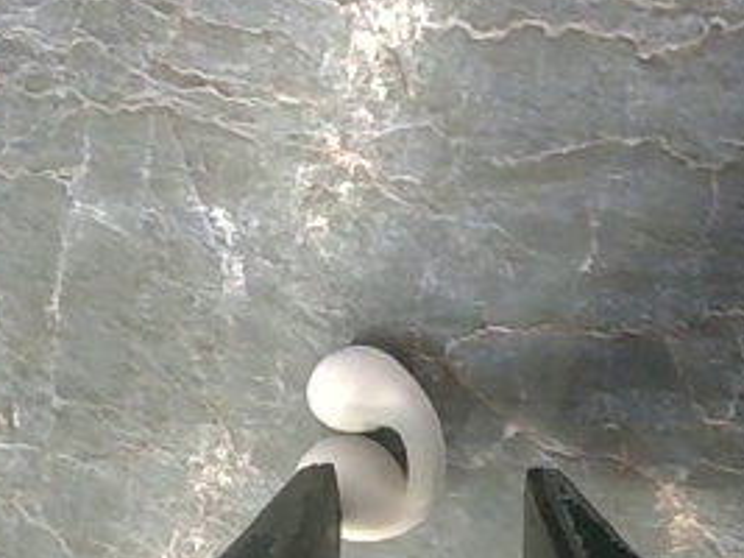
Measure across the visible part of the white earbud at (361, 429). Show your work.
True span ≈ 2.7 cm
Opposite edges: (320, 364), (419, 519)
Span in pixels = √((419 − 320)² + (519 − 364)²) = 184 px
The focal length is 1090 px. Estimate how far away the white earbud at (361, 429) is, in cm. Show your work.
Distance from the camera = focal length × true span / span in pixels = 1090 × 2.7 / 184 = 16.0 cm
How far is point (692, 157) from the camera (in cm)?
13.3
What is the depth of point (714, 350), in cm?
14.2
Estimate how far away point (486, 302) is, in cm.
15.0
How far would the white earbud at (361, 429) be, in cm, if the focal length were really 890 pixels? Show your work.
Distance from the camera = focal length × true span / span in pixels = 890 × 2.7 / 184 = 13.1 cm
